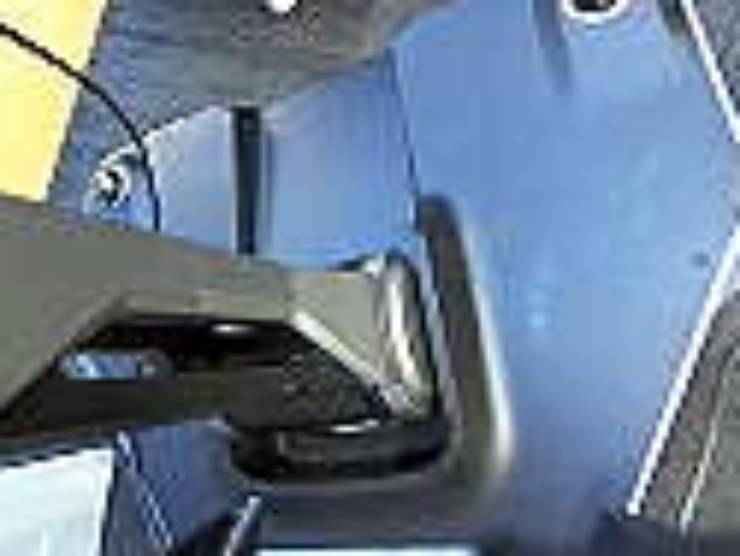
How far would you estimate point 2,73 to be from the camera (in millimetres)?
1039

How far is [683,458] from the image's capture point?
59.2cm

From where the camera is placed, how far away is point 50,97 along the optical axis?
1.02m

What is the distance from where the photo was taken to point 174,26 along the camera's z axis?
3.189ft

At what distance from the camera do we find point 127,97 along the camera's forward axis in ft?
3.28

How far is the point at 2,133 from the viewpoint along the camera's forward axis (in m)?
1.04

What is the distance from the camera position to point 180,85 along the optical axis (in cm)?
94.9

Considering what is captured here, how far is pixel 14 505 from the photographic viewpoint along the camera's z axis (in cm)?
65.8

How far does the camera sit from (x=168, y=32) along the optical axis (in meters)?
0.98
